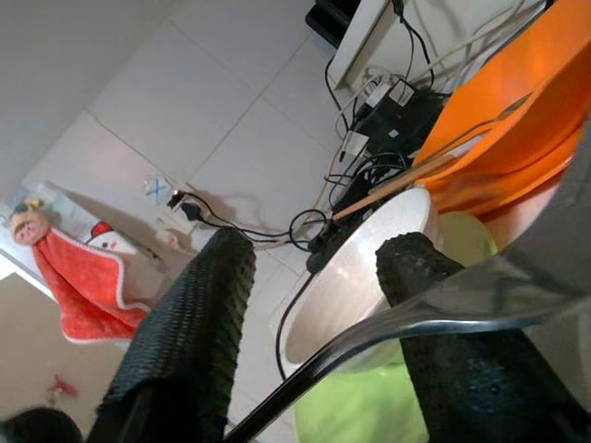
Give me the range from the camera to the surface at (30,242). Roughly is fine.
0.73 meters

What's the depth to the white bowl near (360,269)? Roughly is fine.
0.34 meters

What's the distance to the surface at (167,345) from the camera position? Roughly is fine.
0.06 meters

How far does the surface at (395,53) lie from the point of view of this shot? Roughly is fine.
0.68 meters

